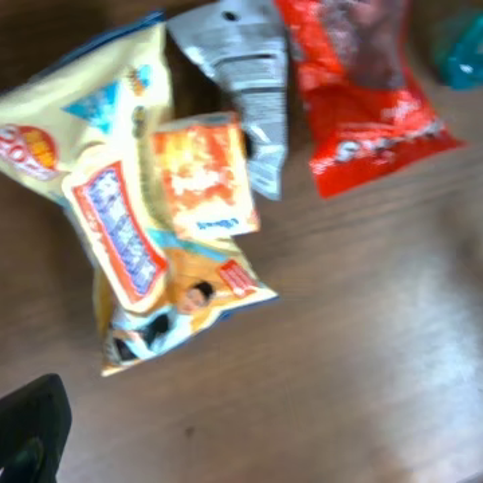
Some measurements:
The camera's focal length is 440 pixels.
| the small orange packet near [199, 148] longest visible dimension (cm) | 7.7 |
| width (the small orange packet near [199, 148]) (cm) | 5.0 |
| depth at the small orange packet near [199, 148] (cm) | 25.5 |
